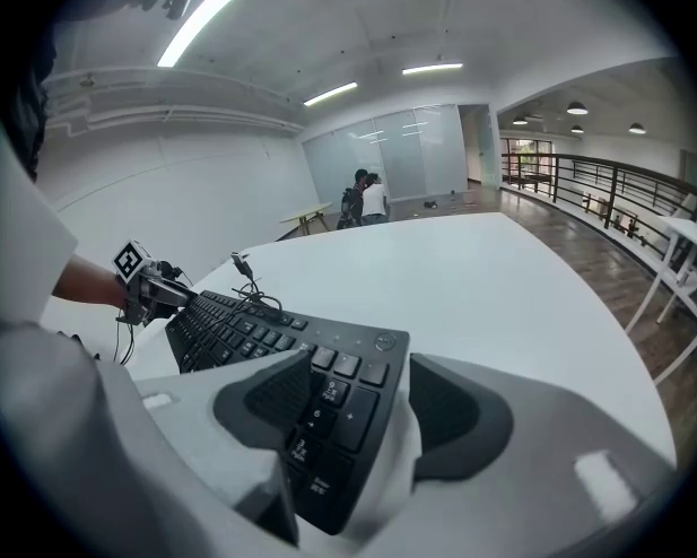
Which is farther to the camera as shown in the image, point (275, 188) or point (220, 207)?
point (275, 188)

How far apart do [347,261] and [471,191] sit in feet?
11.90

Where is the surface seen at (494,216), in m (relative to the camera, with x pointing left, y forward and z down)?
(-0.323, 0.294, -0.140)

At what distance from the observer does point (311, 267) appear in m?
0.33

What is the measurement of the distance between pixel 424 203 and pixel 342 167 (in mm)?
2379

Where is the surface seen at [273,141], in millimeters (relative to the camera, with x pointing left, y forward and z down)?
(1790, 3213, -3174)

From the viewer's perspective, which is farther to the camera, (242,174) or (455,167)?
(455,167)

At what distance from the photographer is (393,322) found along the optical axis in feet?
0.56

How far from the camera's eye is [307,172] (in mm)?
4295

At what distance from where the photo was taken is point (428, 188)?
373.5 centimetres

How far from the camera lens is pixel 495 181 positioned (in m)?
3.05

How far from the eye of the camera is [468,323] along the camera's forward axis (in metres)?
0.14

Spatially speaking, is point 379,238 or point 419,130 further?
point 419,130

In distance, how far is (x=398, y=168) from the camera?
368.9 centimetres

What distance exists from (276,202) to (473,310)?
13.417 ft

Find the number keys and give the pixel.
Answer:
[321, 415]

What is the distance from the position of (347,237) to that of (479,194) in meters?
4.24

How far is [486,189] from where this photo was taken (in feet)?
10.67
